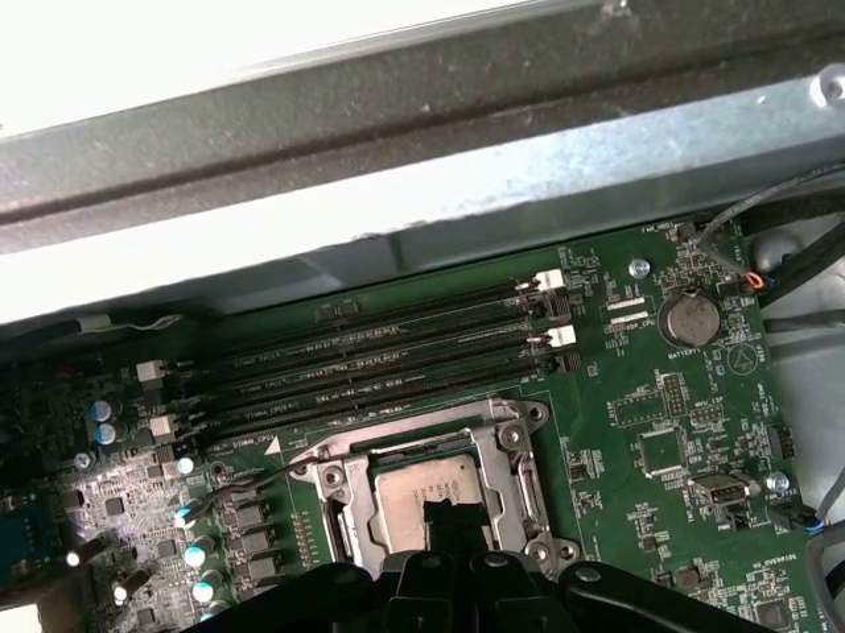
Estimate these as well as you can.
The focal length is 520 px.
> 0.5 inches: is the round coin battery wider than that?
Yes.
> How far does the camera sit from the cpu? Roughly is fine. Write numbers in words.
Eight inches.
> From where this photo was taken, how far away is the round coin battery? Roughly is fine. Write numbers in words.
Eight inches.
